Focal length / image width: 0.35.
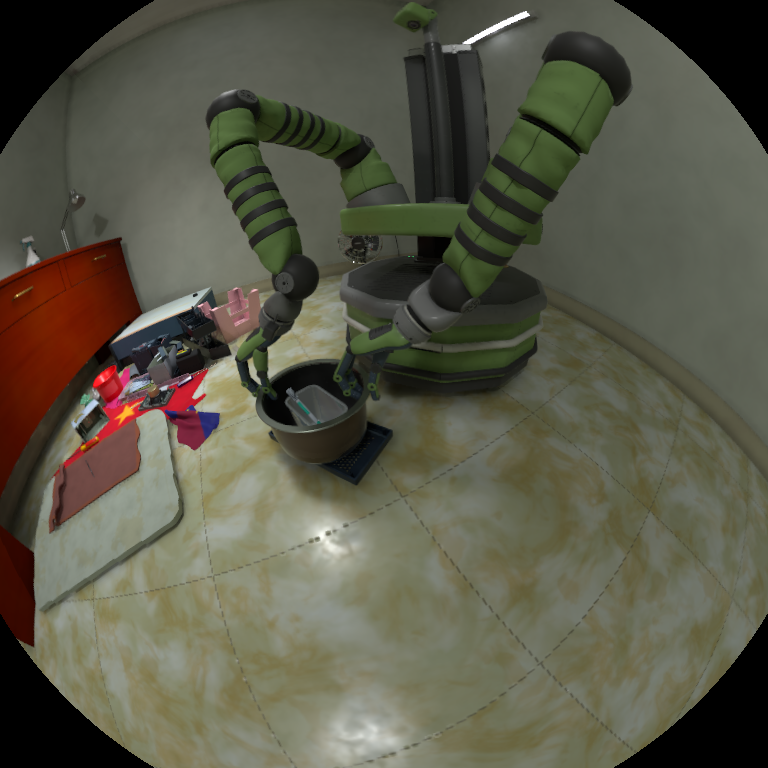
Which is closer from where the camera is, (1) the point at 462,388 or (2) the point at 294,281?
(2) the point at 294,281

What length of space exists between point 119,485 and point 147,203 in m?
1.77

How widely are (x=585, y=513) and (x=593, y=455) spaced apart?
0.17 m

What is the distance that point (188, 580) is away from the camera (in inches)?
12.41

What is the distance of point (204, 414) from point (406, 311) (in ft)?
2.19

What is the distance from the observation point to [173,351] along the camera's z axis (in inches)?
35.15

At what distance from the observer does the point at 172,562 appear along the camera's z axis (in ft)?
1.10

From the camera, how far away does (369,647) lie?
0.26 m

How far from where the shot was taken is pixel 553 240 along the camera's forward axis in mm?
1038

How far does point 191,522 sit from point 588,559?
0.78m

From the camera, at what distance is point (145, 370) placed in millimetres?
913

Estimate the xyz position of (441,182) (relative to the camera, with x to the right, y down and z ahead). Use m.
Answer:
(0.159, -0.558, 0.590)

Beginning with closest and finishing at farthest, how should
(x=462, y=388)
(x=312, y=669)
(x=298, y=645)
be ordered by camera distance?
(x=312, y=669) → (x=298, y=645) → (x=462, y=388)

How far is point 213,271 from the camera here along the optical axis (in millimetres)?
1475

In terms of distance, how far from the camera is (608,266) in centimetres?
80.3

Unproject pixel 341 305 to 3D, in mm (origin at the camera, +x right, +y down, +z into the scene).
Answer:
(-212, -391, 1293)

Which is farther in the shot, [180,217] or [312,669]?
[180,217]

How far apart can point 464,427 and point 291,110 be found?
79.7 cm

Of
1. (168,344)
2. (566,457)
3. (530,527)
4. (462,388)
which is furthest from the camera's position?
(168,344)

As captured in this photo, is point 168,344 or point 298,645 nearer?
point 298,645

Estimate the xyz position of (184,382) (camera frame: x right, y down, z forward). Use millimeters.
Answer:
(-756, -6, 828)

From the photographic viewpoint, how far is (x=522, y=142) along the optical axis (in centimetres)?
16.1

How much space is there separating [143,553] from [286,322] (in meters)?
0.60
